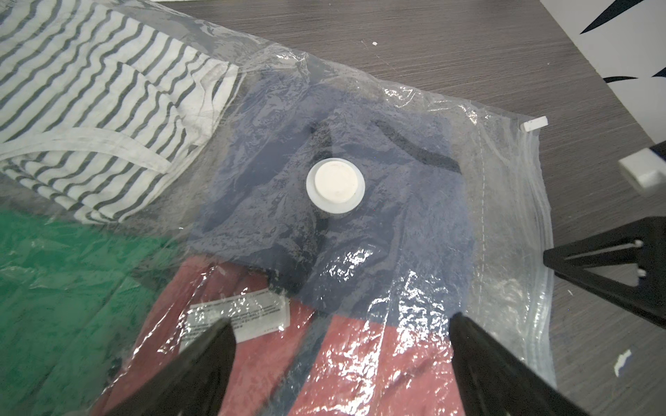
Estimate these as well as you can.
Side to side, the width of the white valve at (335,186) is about 2 inches.
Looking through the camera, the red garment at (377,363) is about 7 inches away.
